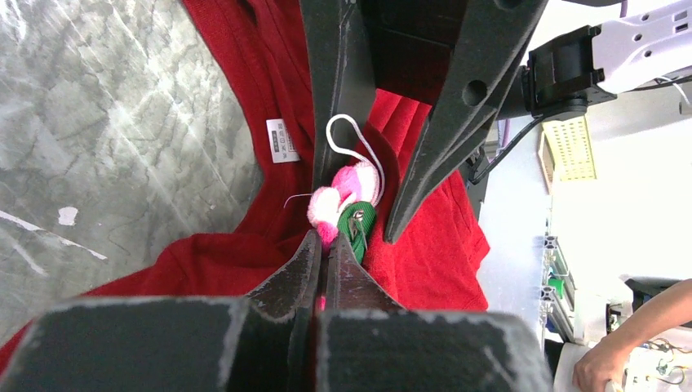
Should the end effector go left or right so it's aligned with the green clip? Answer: right
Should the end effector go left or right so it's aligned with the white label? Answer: left
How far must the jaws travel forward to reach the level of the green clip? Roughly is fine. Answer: 0.01 meters
